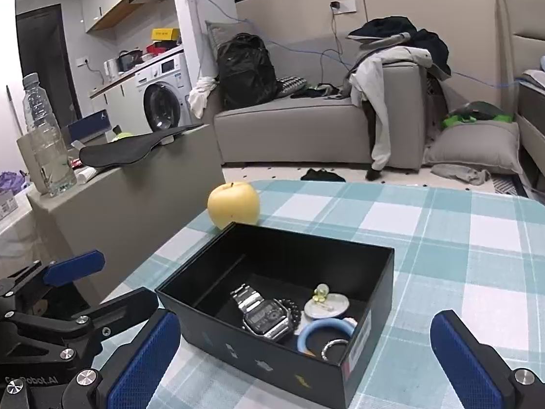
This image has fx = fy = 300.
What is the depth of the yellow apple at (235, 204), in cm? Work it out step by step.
Physical size ≈ 7.6 cm
Opposite edges: (206, 208), (260, 201)
Size in the image = √((260 − 206)² + (208 − 201)²) = 54 px
Depth = focal length × physical size ÷ size in the image = 300 × 7.6 ÷ 54 = 42.2 cm
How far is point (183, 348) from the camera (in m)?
0.26
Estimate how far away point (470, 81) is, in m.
1.50
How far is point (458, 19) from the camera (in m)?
1.33
